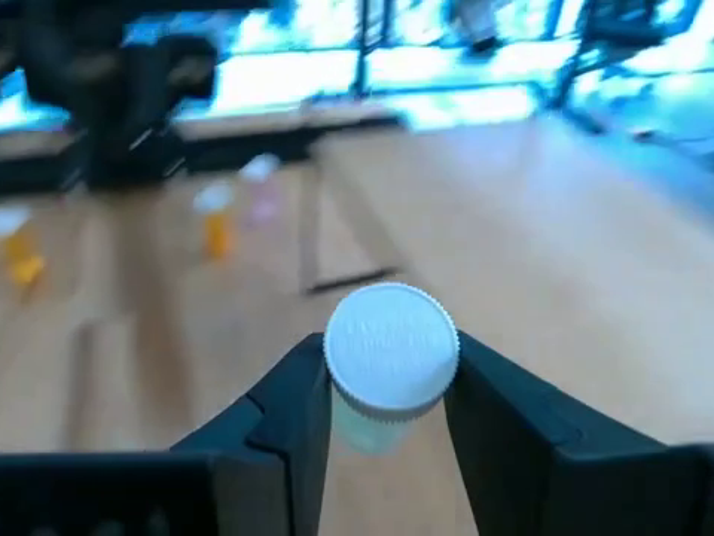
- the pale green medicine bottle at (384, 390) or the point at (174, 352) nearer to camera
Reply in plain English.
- I'd say the pale green medicine bottle at (384, 390).
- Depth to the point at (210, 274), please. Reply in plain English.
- About 44.5 centimetres from the camera.
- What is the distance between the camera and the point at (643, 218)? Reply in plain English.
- It's about 29.0 centimetres away.
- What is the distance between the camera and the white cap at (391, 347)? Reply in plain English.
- That's 8.9 centimetres.
